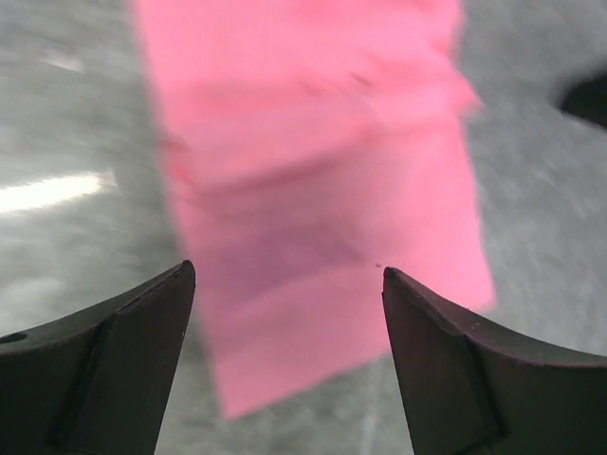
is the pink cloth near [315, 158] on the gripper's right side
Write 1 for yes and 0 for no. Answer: 1
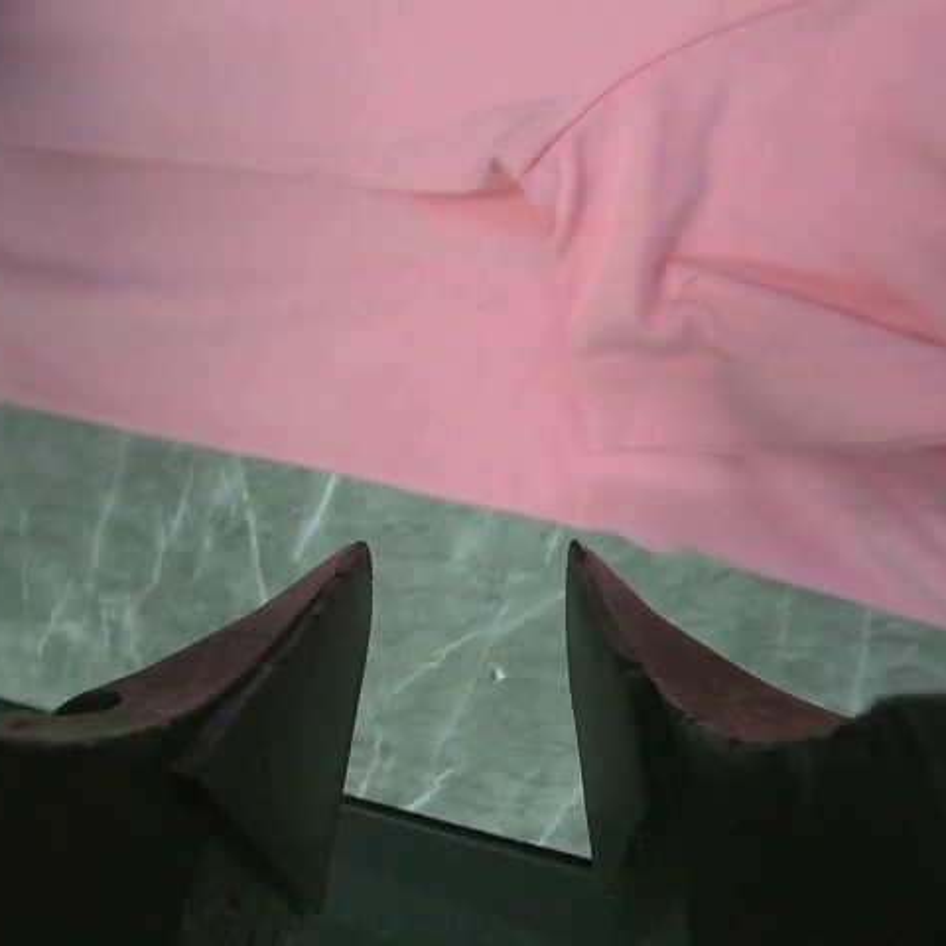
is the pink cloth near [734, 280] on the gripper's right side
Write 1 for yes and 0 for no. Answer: 1
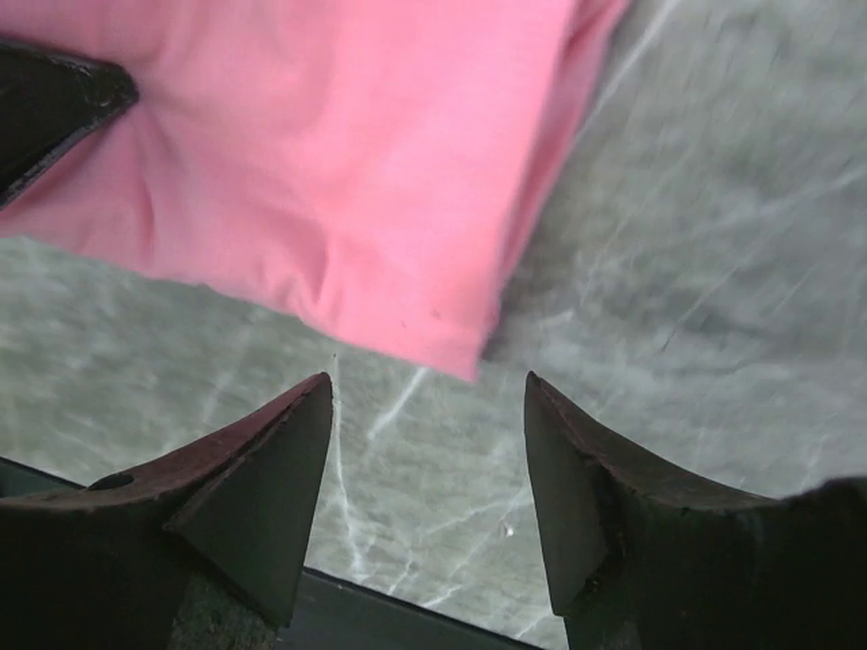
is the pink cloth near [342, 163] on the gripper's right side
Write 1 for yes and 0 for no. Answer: 0
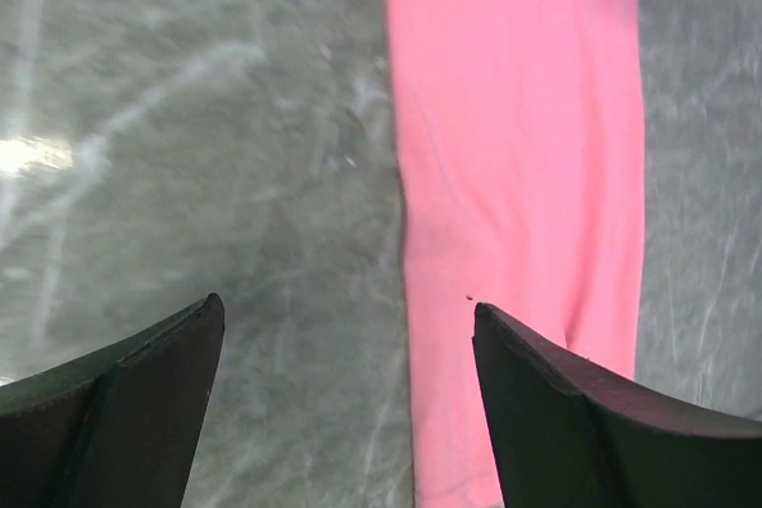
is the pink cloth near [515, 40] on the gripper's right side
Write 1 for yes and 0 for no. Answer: 1
